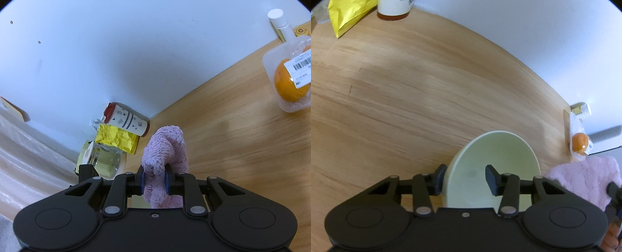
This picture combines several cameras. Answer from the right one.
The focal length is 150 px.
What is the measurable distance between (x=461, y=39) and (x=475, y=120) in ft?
0.52

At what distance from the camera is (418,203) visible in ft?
0.21

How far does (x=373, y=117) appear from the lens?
14.0 cm

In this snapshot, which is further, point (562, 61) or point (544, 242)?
point (562, 61)

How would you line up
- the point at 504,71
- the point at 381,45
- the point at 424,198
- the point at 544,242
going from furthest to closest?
the point at 504,71
the point at 381,45
the point at 424,198
the point at 544,242

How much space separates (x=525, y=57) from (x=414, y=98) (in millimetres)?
274

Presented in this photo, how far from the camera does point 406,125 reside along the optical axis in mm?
157

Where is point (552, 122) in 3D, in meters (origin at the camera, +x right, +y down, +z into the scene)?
(0.211, -0.025, 0.310)

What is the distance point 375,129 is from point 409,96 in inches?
2.23

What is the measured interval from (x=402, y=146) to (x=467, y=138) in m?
0.08

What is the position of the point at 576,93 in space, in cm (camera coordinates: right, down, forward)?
(34.2, -12.0, 34.3)

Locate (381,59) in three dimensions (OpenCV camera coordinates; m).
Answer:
(-0.113, -0.098, 0.154)

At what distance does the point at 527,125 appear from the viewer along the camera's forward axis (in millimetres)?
256

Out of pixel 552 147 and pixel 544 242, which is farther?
pixel 552 147

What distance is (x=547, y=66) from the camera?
0.961ft

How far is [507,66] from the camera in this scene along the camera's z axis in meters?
0.27

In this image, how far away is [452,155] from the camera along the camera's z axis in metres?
0.17

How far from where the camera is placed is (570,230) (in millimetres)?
38

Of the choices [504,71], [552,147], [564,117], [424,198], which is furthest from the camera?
[564,117]

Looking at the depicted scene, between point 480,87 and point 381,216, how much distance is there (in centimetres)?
21.1

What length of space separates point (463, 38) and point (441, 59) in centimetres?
7.9

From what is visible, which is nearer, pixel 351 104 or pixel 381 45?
pixel 351 104

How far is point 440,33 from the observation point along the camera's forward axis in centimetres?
21.0
